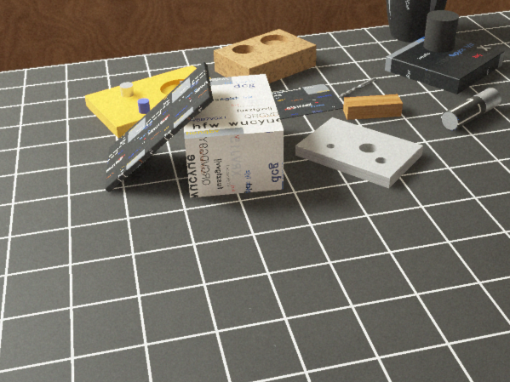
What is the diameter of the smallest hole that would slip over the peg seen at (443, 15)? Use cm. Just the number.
3
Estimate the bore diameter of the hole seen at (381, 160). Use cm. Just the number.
1
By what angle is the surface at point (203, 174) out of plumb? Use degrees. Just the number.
0
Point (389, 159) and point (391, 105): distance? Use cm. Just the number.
9
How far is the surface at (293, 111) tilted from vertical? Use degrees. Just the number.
90
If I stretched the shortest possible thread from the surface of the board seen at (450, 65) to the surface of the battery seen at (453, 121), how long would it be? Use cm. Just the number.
3
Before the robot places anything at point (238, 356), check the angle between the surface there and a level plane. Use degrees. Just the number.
0
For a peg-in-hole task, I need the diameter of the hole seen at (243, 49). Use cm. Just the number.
2
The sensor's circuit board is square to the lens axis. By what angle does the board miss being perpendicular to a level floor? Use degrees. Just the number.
35
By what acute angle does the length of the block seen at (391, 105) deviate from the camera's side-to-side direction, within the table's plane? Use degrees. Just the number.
5
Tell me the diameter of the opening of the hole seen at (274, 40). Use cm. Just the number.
3
